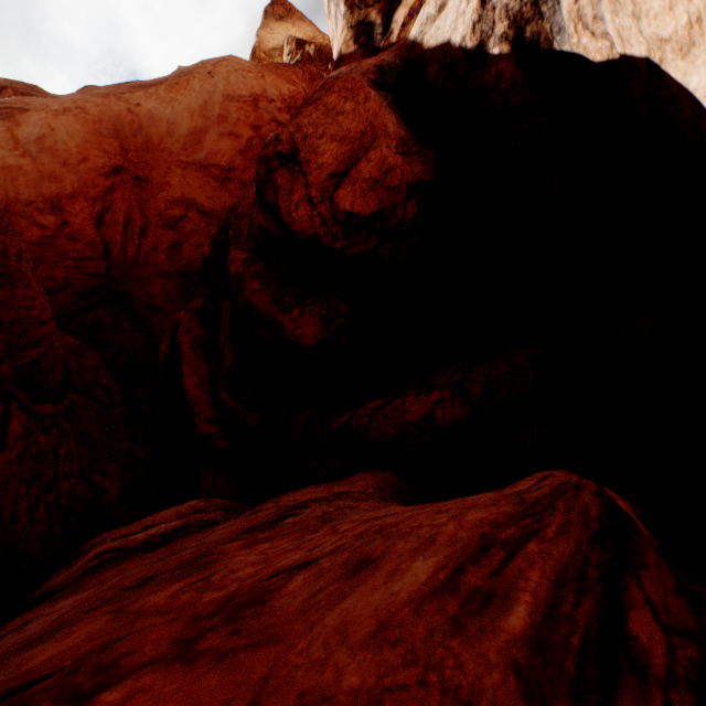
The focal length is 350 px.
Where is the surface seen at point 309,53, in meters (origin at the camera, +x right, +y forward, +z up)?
(-5.05, 40.94, 34.73)

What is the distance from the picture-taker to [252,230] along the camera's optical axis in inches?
273

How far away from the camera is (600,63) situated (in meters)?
3.50

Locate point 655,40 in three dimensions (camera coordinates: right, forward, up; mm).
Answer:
(2051, 2391, 2118)

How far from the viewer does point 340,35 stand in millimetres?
15977

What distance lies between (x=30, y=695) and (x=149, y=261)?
11.5 meters

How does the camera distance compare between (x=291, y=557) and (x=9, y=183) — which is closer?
(x=291, y=557)

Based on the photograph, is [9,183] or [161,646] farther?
[9,183]

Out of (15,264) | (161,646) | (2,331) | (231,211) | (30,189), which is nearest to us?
(161,646)

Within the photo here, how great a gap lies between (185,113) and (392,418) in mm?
10664

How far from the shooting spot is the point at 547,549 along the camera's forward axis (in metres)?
2.13

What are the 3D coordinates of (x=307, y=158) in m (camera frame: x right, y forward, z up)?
(-0.74, 5.72, 3.16)

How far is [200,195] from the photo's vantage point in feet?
35.5

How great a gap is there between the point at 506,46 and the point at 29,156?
11193 millimetres

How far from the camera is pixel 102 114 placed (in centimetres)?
949

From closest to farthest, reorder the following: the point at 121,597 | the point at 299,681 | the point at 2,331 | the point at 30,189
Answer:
the point at 299,681 → the point at 121,597 → the point at 2,331 → the point at 30,189

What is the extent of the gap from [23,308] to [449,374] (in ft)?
19.7

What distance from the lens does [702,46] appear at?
200 cm

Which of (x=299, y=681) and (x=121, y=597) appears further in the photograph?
(x=121, y=597)

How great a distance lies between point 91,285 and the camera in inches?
420

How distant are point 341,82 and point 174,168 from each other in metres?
6.76

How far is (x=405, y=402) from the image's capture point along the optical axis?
206 inches

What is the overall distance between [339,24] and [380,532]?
21832 millimetres
